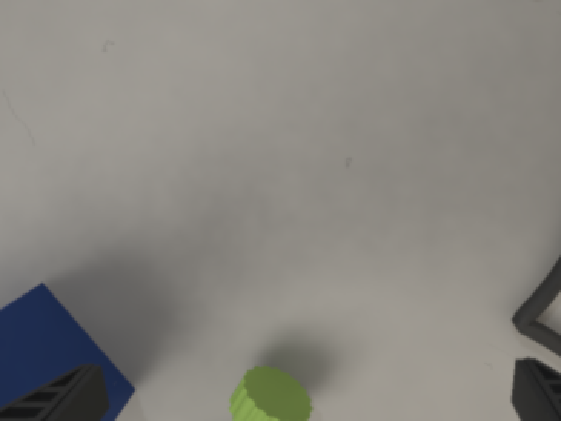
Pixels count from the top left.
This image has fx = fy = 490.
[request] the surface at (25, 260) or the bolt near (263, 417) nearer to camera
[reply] bolt near (263, 417)
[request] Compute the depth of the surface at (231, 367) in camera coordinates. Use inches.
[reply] 6.4
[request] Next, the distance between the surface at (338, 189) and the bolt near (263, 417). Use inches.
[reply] 2.7
